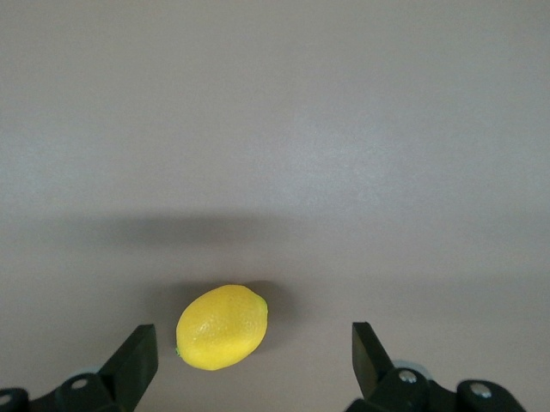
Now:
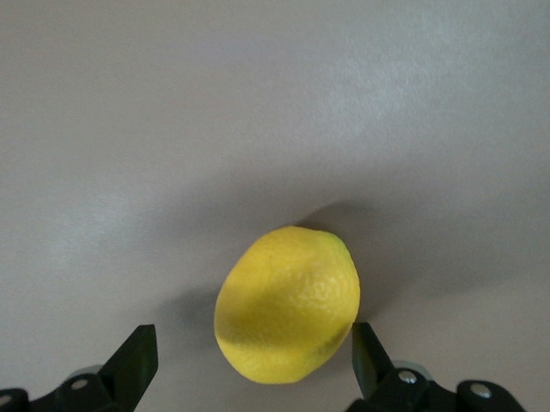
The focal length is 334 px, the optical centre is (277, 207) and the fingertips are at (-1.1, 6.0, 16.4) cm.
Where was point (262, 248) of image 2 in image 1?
[226, 293]
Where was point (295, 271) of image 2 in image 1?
[241, 312]
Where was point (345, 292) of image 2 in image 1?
[259, 331]
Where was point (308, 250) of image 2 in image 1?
[250, 303]
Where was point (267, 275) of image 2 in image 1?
[226, 309]
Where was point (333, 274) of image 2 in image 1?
[257, 320]
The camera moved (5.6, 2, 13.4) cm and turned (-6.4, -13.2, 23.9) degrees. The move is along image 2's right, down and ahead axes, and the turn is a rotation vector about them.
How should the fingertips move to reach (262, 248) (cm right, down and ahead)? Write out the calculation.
Match in image 1: (226, 293)
Lens distortion: small
With the camera's turn undone = (226, 293) rotated by (6.4, 13.2, -23.9) degrees = (332, 252)
Parallax in x = 332 - 262 = 70 px
Pixels from centre = 332 - 277 = 55 px
Depth = (focal length * move right - pixels from centre * move ahead) / parallax = (334 * 5.6 - 55 * 13.4) / 70 = (1870.4 - 737) / 70 = 1133.4 / 70 = 16.2 cm
Right of the camera = (x - centre x) * depth / focal length = (262 - 277) * 16.2 / 334 = -0.7 cm
Down from the camera = (y - centre y) * depth / focal length = (248 - 207) * 16.2 / 334 = 2.0 cm
Offset = (right, down, depth) - fingertips = (-0.7, 2.0, 16.2) - (-1.1, 6.0, 16.4) = (0.4, -4.0, -0.2) cm
Between the fingers? no
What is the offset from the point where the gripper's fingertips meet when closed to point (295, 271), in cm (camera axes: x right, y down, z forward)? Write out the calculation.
Match in image 1: (241, 312)
Lens distortion: small
With the camera's turn undone = (241, 312) rotated by (6.4, 13.2, -23.9) degrees = (354, 264)
Parallax in x = 354 - 295 = 59 px
Pixels from centre = 354 - 277 = 77 px
Depth = (focal length * move right - pixels from centre * move ahead) / parallax = (334 * 5.6 - 77 * 13.4) / 59 = (1870.4 - 1031.8) / 59 = 838.6 / 59 = 14.2 cm
Right of the camera = (x - centre x) * depth / focal length = (295 - 277) * 14.2 / 334 = 0.8 cm
Down from the camera = (y - centre y) * depth / focal length = (271 - 207) * 14.2 / 334 = 2.7 cm
Offset = (right, down, depth) - fingertips = (0.8, 2.7, 14.2) - (-1.1, 6.0, 16.4) = (1.9, -3.3, -2.2) cm
Between the fingers? no
